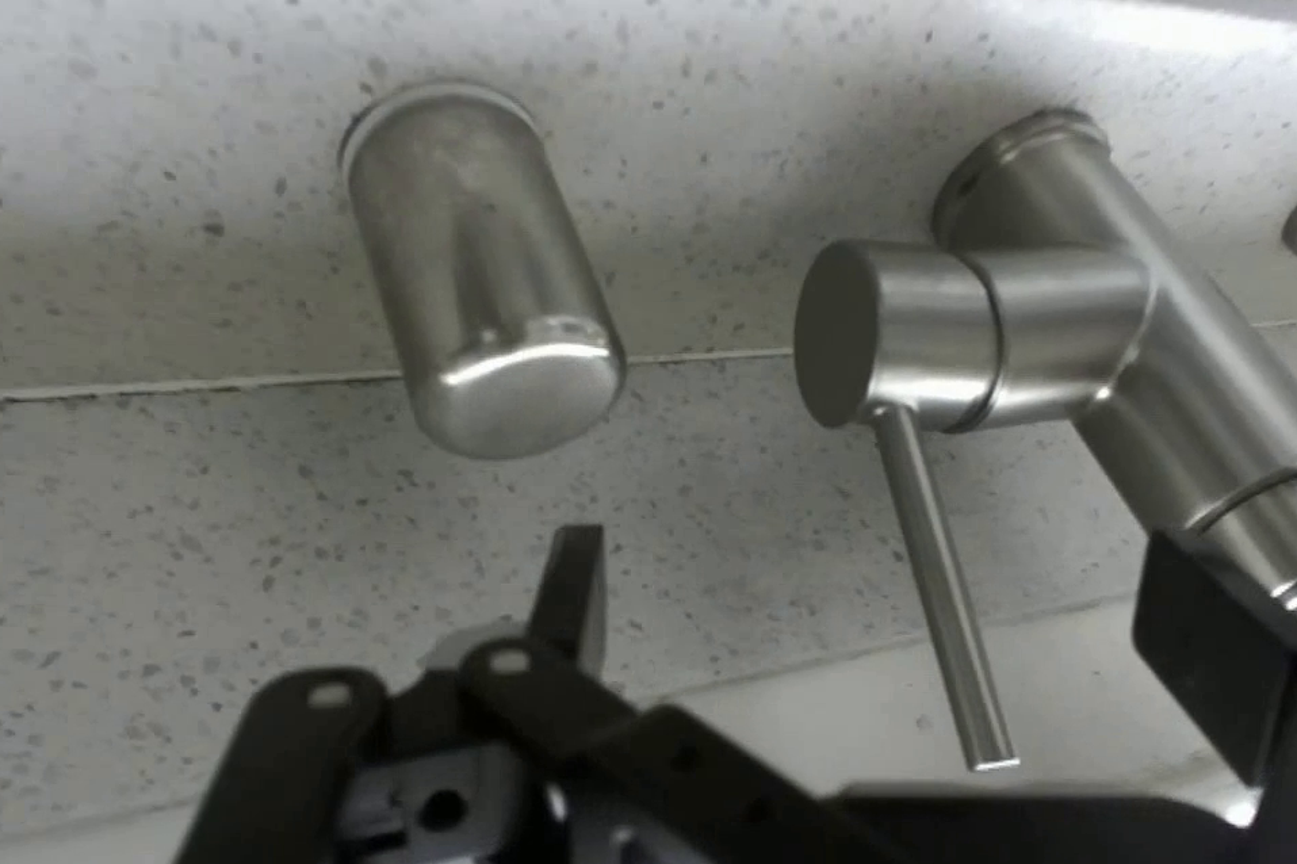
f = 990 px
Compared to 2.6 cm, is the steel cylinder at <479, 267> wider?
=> Yes
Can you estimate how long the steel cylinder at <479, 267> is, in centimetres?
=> 7.8 cm
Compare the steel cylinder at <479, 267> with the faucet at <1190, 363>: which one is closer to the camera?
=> The steel cylinder
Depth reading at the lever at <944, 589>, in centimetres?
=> 20.2 cm
